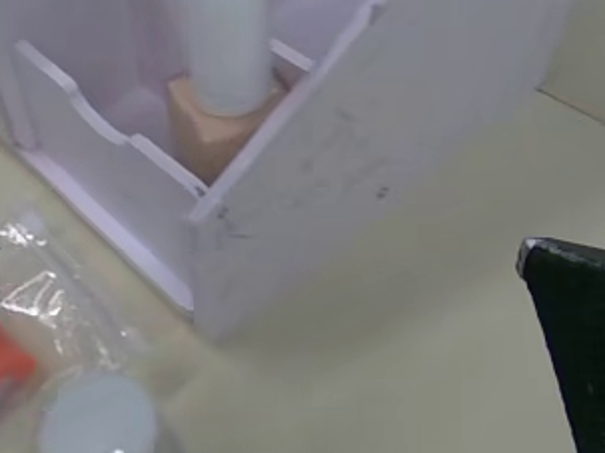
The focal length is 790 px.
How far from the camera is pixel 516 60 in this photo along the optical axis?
0.311 m

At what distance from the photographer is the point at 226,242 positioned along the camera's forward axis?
0.751ft

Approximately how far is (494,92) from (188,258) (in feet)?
0.489

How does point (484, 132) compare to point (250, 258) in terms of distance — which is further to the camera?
point (484, 132)

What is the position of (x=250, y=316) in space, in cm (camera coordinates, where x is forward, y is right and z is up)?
(27.1, -1.8, -3.1)

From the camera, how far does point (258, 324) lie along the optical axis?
27.1 cm

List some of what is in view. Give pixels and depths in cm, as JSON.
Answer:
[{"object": "beige bottle", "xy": [224, 48], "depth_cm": 20.6}]

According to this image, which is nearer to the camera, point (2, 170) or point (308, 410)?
point (308, 410)

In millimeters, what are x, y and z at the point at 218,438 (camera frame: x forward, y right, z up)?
(243, -26, -66)

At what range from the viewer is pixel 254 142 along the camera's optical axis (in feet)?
0.703

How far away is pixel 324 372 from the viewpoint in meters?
0.260

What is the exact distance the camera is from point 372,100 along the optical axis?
0.793 feet

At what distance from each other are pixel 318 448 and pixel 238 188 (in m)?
0.086

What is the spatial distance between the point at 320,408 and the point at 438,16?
126mm

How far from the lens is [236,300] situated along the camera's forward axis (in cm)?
25.6

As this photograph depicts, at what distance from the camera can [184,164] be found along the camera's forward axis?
0.241 metres

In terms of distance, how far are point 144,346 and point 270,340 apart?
0.043 meters
